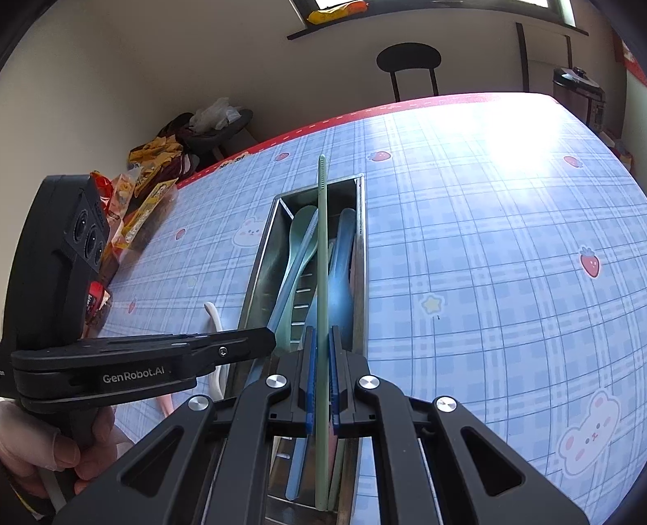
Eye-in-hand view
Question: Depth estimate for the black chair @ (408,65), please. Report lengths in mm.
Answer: 676

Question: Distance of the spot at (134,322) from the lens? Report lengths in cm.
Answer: 31.4

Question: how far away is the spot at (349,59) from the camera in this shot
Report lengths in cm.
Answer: 81.1

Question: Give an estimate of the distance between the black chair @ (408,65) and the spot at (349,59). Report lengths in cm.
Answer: 27.8

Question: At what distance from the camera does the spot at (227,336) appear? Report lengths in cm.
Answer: 12.7

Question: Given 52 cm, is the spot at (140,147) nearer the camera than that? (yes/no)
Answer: no

